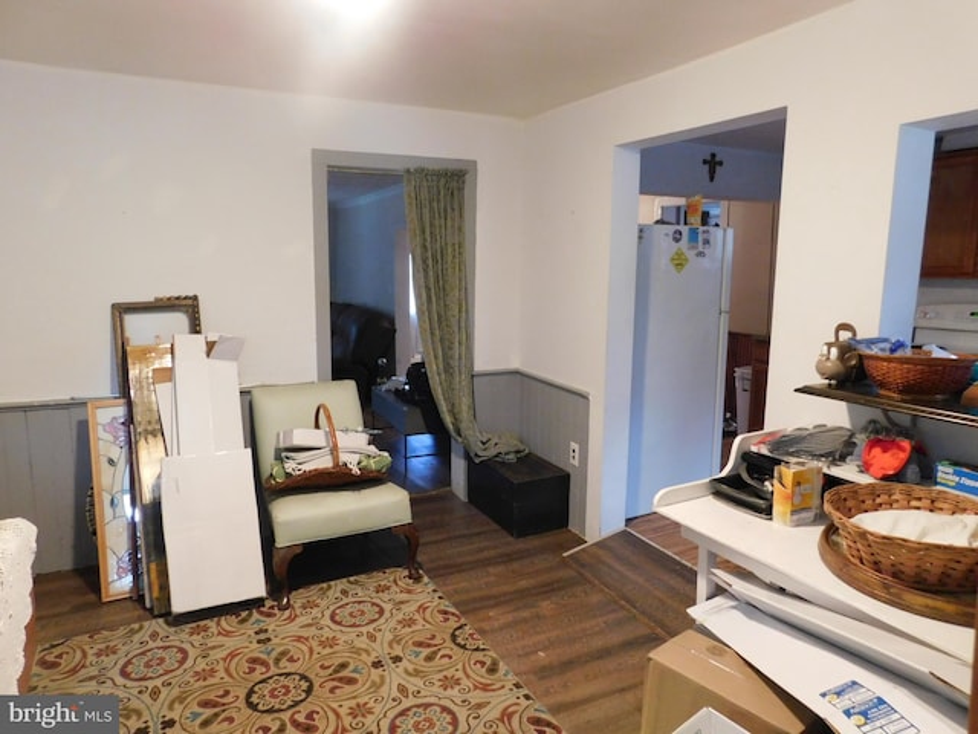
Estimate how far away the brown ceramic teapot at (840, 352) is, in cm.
197.4
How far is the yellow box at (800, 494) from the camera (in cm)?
188.0
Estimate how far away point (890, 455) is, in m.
1.868
